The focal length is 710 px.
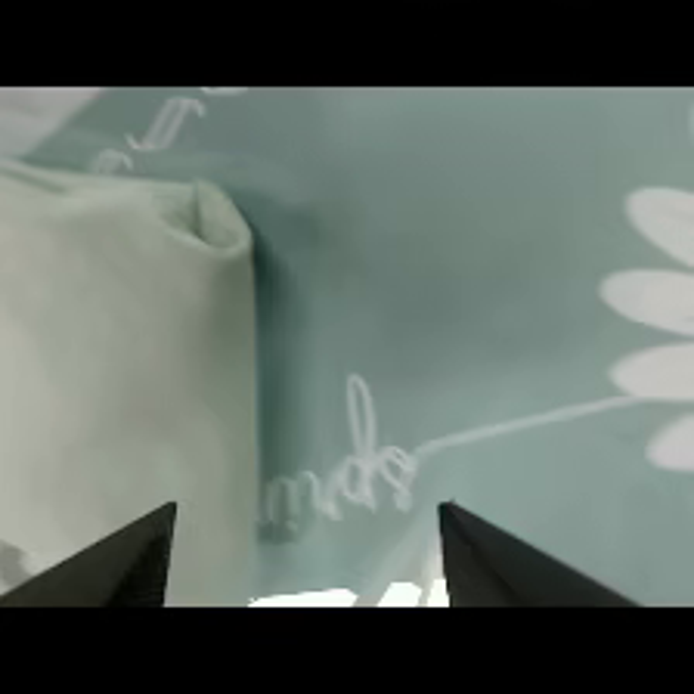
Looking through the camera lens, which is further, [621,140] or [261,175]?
[261,175]

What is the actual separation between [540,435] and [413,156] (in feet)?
0.274

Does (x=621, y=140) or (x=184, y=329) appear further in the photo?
(x=184, y=329)

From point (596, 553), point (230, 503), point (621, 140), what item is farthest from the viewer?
point (230, 503)

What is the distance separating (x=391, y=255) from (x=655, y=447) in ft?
0.281

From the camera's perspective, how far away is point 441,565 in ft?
0.765

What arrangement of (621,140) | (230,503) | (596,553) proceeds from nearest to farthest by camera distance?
(621,140), (596,553), (230,503)

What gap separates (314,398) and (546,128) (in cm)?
10.6

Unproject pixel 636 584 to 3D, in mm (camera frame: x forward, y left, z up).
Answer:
(199, -93, -55)

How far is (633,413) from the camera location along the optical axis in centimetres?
18.2

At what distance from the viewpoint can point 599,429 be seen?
18.8cm

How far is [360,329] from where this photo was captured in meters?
0.214

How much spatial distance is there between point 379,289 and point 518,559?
87 mm

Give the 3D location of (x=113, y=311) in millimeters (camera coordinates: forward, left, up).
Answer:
(248, 66, 26)

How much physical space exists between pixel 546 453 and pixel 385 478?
5.4cm

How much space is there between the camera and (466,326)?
0.197 meters

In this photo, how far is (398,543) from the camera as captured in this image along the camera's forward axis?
9.34 inches

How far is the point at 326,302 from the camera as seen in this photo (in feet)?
0.711

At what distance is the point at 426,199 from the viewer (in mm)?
190

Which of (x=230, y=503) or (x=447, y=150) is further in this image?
(x=230, y=503)

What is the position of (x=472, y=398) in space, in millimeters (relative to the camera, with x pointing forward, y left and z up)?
(204, -49, -3)

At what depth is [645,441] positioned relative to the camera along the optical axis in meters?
0.183

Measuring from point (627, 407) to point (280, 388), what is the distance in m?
0.107
